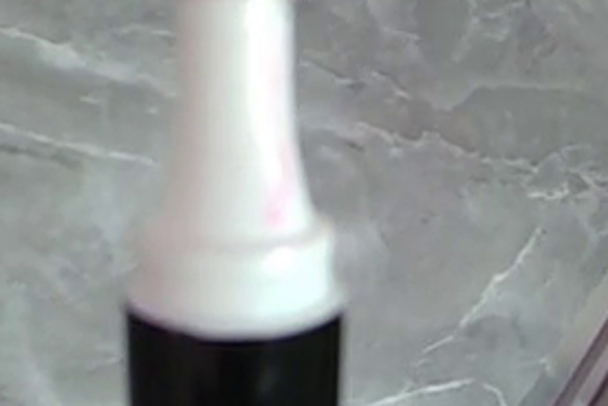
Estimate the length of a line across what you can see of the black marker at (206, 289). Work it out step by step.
Real size ≈ 1.3 cm
Endpoints: (131, 289), (338, 289)
Size in pixels = 338 - 131 = 207 px
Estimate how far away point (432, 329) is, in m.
0.326
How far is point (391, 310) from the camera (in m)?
0.318
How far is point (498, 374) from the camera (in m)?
0.334
